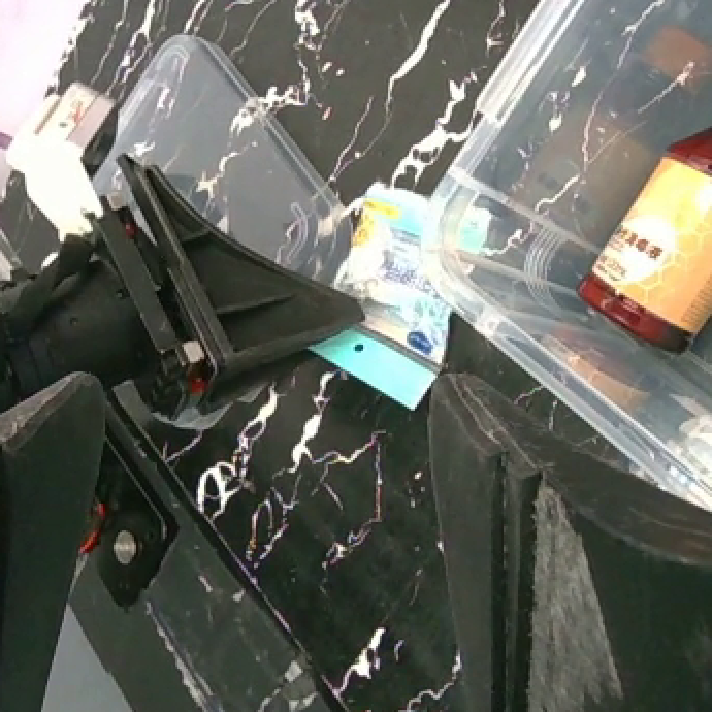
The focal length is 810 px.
[request] Sliding the brown bottle at column 708, row 205 straight sideways out of the frame, which way is the longer trip, right or left?
[reply] left
[request] In the camera's view, which direction should the gripper travel to get farther from the brown bottle at column 708, row 205, left or right?
[reply] left
